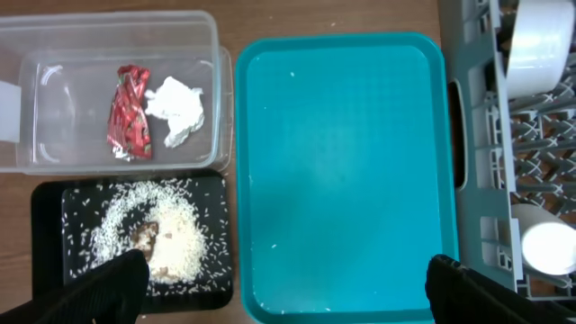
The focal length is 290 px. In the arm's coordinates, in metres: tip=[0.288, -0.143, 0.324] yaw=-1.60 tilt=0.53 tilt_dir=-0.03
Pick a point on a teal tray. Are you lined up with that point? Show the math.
Teal tray: pixel (346, 217)
Going straight down, the gripper lands at: (287, 204)
Offset right in the picture ≈ 0.086 m
Offset up in the picture ≈ -0.019 m
Picture right, in the arm's axes = (cos(yaw), sin(yaw)) = (cos(-1.60), sin(-1.60)) = (-0.029, -1.000)
Picture up, in the arm's axes = (-sin(yaw), cos(yaw)) = (1.000, -0.029)
Move = offset right × picture right + offset up × picture up = 0.086 × (-0.029, -1.000) + (-0.019) × (1.000, -0.029) = (-0.021, -0.085) m
New position = tip + move = (0.288, -0.143) + (-0.021, -0.085) = (0.267, -0.228) m
Distance to move = √((-0.021)² + (-0.085)²) = 0.088 m
Lined up (within 0.02 m)? 0.088 ≥ 0.02, so no
